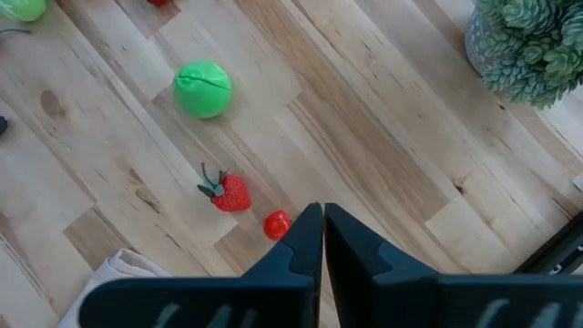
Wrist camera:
The Euclidean distance from the green round at column 201, row 78 to the strawberry at column 228, row 194 measures 97 mm.
The width of the green round at column 201, row 78 is 46 mm.
The depth at the green round at column 201, row 78 is 227 mm.
Relative to the camera, the strawberry at column 228, row 194 sits at a depth of 255 mm.
